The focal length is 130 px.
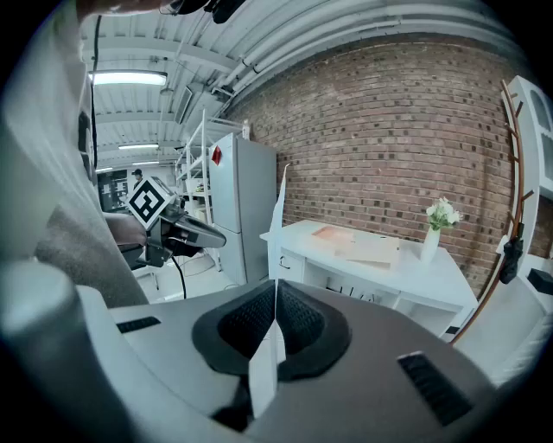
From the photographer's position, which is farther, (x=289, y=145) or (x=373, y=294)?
(x=289, y=145)

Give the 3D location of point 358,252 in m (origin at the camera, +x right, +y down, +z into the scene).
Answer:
(0.430, 0.184, 0.613)

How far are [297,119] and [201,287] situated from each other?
2130mm

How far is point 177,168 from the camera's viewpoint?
312.9cm

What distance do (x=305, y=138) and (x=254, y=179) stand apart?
25.64 inches

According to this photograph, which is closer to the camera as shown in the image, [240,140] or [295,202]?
[240,140]

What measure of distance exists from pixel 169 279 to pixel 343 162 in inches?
95.77

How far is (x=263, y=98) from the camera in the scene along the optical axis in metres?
1.42

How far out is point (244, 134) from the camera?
3.683 ft

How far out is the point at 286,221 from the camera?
152.1 centimetres

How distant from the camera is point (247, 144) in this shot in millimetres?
1067

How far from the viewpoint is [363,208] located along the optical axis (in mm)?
928

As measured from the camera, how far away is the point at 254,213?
1.25 meters

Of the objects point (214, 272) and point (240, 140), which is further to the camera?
point (214, 272)

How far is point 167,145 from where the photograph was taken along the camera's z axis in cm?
350.8

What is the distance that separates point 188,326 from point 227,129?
2014 mm

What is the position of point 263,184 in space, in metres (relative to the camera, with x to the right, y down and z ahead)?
(-0.137, -0.328, 1.282)
